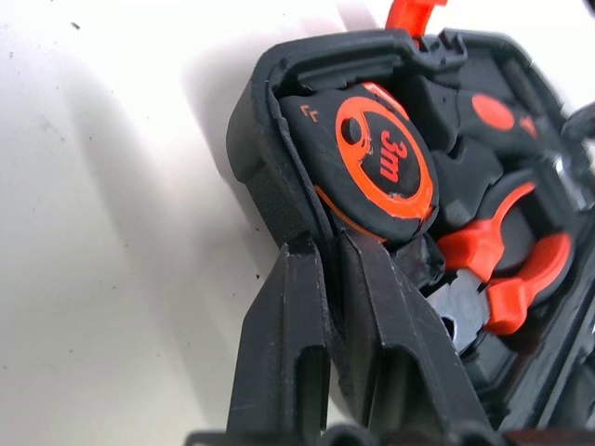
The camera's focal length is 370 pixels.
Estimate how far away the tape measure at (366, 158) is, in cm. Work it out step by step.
Real size ≈ 5.2 cm
Edges: (334, 90), (405, 241)
Apparent size = √((405 − 334)² + (241 − 90)²) = 167 px
Depth = focal length × real size / apparent size = 370 × 5.2 / 167 = 11.5 cm
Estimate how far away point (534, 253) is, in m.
0.15
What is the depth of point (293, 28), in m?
0.15
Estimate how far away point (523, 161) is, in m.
0.16
